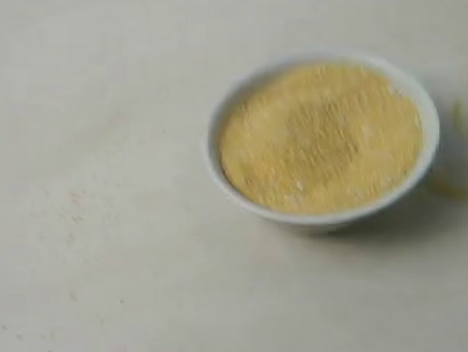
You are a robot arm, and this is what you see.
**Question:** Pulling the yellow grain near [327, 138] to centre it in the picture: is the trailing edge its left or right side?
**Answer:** right

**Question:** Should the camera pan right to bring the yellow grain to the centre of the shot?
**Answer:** yes

